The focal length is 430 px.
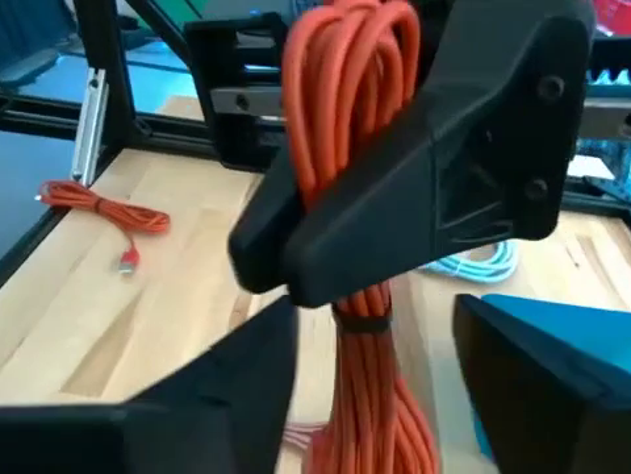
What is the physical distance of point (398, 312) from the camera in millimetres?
428

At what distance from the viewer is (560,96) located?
0.09 m

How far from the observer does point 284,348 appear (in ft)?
0.29

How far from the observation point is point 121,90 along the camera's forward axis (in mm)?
551

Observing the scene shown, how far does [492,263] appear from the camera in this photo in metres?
0.47

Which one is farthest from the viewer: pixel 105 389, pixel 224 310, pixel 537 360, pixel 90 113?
pixel 90 113

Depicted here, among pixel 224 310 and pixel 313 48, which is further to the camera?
pixel 224 310

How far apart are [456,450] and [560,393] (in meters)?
0.31

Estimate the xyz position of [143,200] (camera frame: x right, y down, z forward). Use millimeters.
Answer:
(-203, -43, 521)

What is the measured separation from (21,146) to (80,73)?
878mm

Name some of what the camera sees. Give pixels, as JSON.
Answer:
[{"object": "strands", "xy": [337, 112]}]

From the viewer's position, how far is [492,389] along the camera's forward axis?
82 millimetres

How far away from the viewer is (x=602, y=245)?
54.5 cm

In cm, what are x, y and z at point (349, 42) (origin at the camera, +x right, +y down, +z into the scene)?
(0.6, -3.6, 7.8)

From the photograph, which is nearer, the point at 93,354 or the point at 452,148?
the point at 452,148

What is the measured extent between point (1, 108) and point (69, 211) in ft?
0.83

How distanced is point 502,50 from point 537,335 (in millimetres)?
55

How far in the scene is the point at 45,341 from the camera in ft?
1.21
